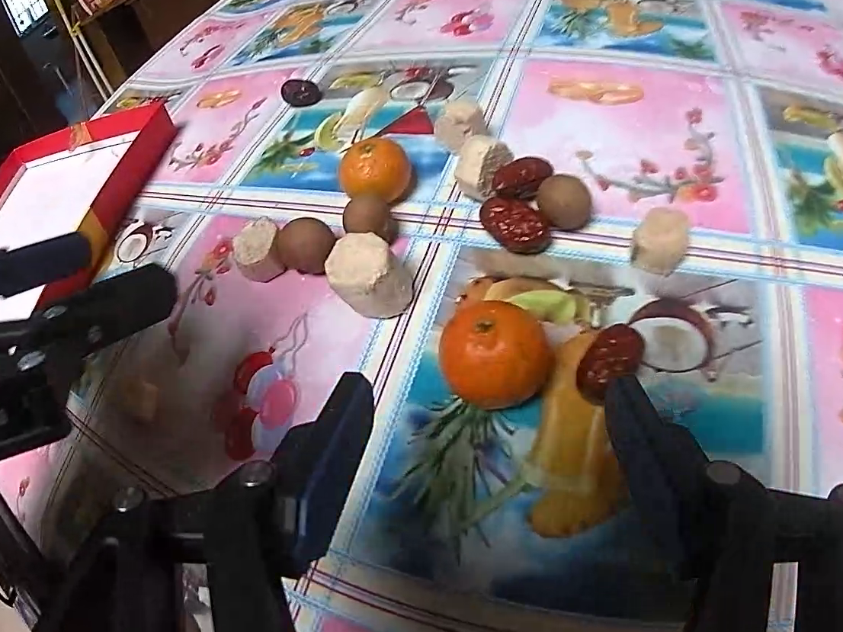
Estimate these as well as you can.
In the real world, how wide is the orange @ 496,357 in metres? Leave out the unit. 0.033
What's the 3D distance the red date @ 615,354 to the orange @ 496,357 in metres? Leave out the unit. 0.038
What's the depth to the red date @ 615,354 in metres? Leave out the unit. 0.139
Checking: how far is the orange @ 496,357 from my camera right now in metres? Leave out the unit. 0.130
